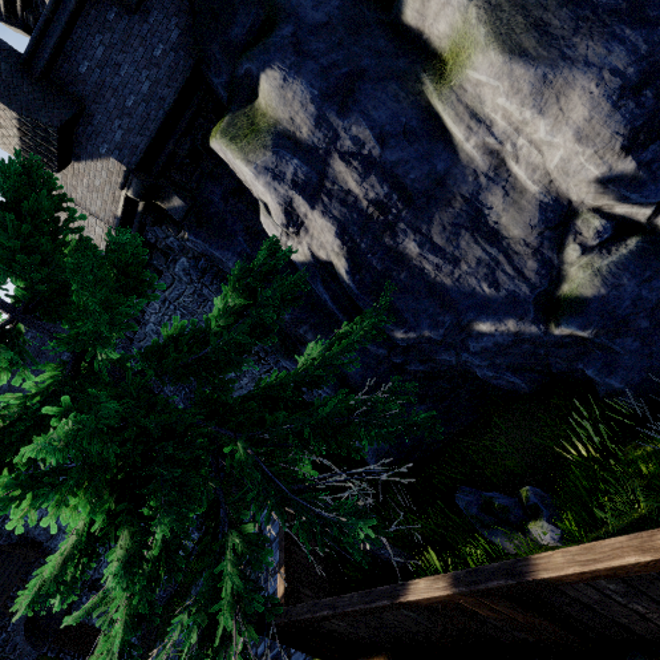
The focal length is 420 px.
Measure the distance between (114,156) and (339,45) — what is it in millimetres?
4992

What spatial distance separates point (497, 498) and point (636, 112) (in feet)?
17.1

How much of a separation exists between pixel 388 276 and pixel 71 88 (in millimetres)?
7188

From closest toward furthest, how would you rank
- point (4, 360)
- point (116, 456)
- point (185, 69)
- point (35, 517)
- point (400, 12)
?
point (35, 517) → point (116, 456) → point (4, 360) → point (400, 12) → point (185, 69)

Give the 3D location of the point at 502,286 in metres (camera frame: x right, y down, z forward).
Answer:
(2.57, -0.65, 6.47)

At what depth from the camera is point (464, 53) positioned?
6.00 metres

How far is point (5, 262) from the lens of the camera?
4.42 metres

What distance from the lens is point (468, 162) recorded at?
6400 mm

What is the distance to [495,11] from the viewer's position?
5.65 m

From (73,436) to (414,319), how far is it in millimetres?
5149

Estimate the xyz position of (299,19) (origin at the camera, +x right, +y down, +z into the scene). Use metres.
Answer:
(-0.51, -5.04, 6.96)

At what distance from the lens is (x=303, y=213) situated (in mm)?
7323

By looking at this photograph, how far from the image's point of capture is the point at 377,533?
3.47 metres

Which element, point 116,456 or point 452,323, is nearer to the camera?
point 116,456

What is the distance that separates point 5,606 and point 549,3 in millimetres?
23075

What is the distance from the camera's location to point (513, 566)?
3022 millimetres

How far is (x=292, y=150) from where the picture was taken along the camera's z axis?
712 cm

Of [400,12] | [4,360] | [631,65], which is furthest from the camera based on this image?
[400,12]

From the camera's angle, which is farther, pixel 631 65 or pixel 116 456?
pixel 631 65

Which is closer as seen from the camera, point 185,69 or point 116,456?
point 116,456

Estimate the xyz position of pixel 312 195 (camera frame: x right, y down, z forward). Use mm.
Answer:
(-302, -2244, 7153)

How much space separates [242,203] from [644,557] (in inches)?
343

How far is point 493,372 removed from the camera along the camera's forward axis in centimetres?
731
